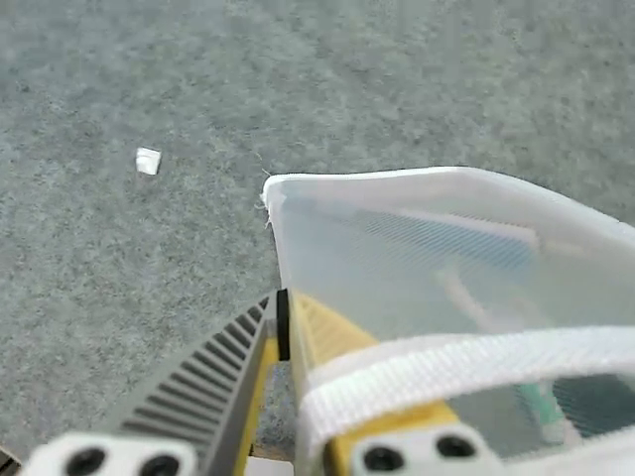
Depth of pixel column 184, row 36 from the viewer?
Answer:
10.7 inches
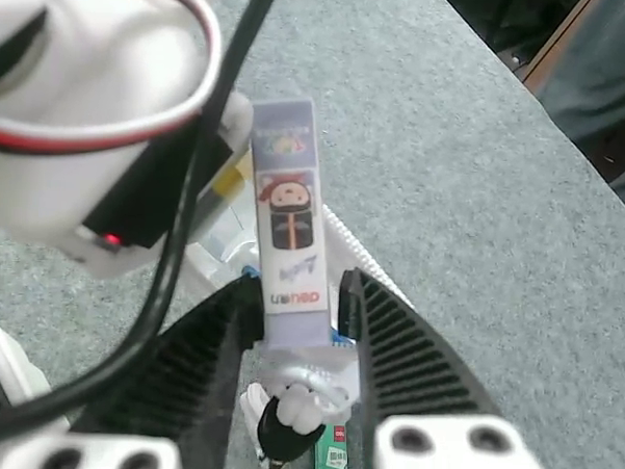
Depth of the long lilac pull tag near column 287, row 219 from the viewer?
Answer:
4.9 inches
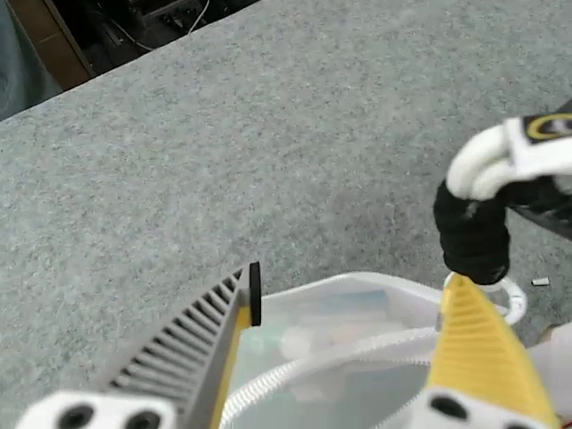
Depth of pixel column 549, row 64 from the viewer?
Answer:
18.3 inches
